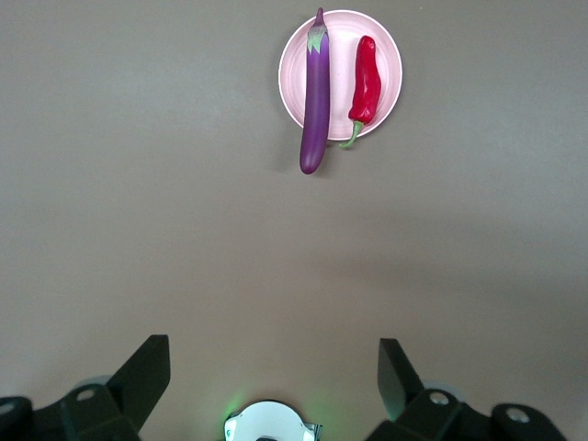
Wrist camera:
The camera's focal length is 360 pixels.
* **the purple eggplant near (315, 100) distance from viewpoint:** 21.5 inches
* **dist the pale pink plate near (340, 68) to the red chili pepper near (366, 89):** 2.7 inches
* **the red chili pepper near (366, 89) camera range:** 21.7 inches
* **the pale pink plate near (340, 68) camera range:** 23.0 inches
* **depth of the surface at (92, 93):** 24.1 inches
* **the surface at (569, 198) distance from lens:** 24.2 inches
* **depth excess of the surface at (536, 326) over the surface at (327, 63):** 4.9 inches
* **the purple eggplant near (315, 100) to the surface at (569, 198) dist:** 18.7 inches
